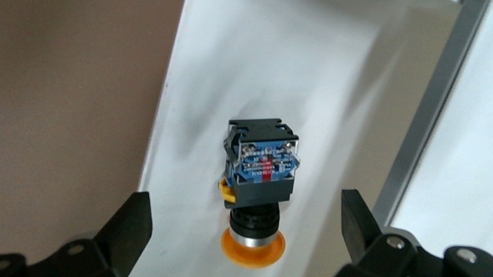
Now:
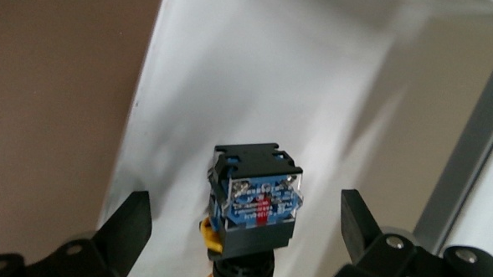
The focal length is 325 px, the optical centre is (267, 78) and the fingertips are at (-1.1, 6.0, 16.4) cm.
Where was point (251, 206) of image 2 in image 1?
[257, 165]
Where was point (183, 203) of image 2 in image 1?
[205, 167]
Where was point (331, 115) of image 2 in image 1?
[327, 95]
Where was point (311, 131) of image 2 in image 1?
[310, 108]
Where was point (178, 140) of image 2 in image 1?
[200, 115]
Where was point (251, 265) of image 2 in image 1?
[259, 214]
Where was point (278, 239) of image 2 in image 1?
[280, 194]
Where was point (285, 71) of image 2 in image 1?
[286, 58]
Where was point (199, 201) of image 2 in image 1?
[218, 166]
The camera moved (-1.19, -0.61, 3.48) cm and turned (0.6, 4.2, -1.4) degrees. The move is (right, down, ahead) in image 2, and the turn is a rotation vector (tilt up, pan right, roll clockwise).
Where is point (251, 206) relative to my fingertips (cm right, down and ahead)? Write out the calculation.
In image 1: (257, 165)
Lens distortion: small
With the camera's turn undone = (257, 165) rotated by (-0.6, -4.2, 1.4) degrees = (231, 169)
Shift in y = 169 - 206 = -37 px
Pixels from centre = 169 - 78 = 91 px
Depth = (focal length · move down - pixels from centre · move ahead) / shift = (325 · (-0.61) - 91 · 3.48) / (-37) = (-198.25 - 316.68) / (-37) = -514.93 / (-37) = 13.9 cm
Right of the camera = (x - centre x) · depth / focal length = (251 - 267) · 13.9 / 325 = -0.7 cm
Down from the camera = (y - centre y) · depth / focal length = (206 - 78) · 13.9 / 325 = 5.5 cm
From the fingertips = (right, down, depth) - fingertips = (-0.7, 5.5, 13.9) - (-1.1, 6.0, 16.4) = (0.4, -0.5, -2.5) cm
Between the fingers? yes
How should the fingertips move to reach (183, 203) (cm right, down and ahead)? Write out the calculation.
In image 1: (205, 167)
Lens distortion: small
With the camera's turn undone = (205, 167) rotated by (-0.6, -4.2, 1.4) degrees = (177, 170)
Shift in y = 170 - 203 = -33 px
Pixels from centre = 170 - 78 = 92 px
Depth = (focal length · move down - pixels from centre · move ahead) / shift = (325 · (-0.61) - 92 · 3.48) / (-33) = (-198.25 - 320.16) / (-33) = -518.41 / (-33) = 15.7 cm
Right of the camera = (x - centre x) · depth / focal length = (183 - 267) · 15.7 / 325 = -4.1 cm
Down from the camera = (y - centre y) · depth / focal length = (203 - 78) · 15.7 / 325 = 6.0 cm
From the fingertips = (right, down, depth) - fingertips = (-4.1, 6.0, 15.7) - (-1.1, 6.0, 16.4) = (-3.0, 0.0, -0.7) cm
Between the fingers? maybe
